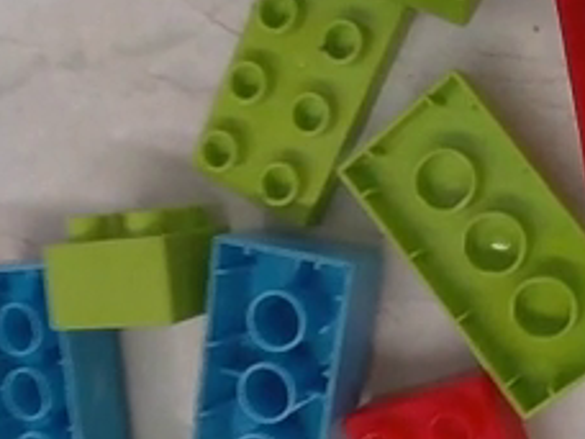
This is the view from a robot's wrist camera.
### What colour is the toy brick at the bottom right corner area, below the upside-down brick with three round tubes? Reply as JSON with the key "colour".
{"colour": "red"}

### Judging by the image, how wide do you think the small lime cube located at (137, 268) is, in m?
0.025 metres

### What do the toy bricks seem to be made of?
They seem to be made of plastic.

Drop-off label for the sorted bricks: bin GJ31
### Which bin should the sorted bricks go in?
Bin GJ31

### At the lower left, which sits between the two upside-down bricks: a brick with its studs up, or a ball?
A brick with its studs up

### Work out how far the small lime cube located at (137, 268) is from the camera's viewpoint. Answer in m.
0.214 metres

